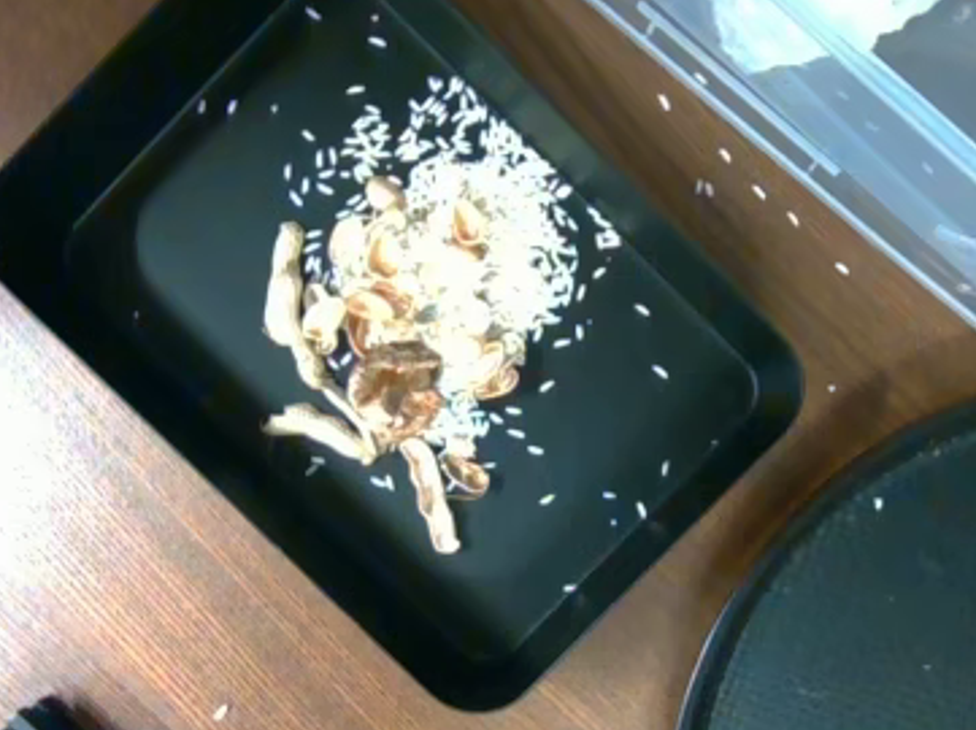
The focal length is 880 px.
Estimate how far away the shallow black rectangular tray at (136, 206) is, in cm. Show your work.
Actual size ≈ 27.6 cm
Edge pixels: (124, 40), (648, 564)
Apparent size = √((648 − 124)² + (564 − 40)²) = 741 px
Depth = focal length × actual size / apparent size = 880 × 27.6 / 741 = 32.8 cm
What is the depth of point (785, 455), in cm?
36.7
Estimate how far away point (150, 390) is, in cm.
35.5
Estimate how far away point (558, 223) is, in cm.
35.8
